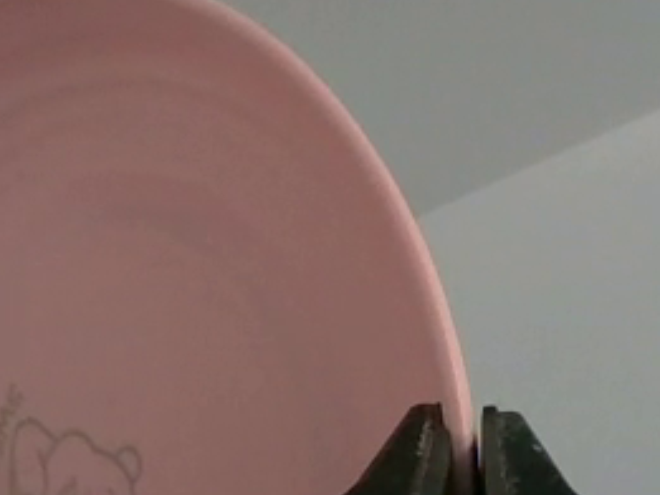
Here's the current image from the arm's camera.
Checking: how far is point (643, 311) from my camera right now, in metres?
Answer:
Approximately 0.731 metres.
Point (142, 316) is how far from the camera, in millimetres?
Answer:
Approximately 185 millimetres.
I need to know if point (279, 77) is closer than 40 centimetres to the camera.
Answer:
Yes.
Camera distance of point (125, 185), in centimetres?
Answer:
Approximately 18.7 centimetres.
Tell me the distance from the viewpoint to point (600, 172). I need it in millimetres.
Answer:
Approximately 775 millimetres.
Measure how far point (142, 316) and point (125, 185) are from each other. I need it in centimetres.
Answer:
Approximately 2.4 centimetres.
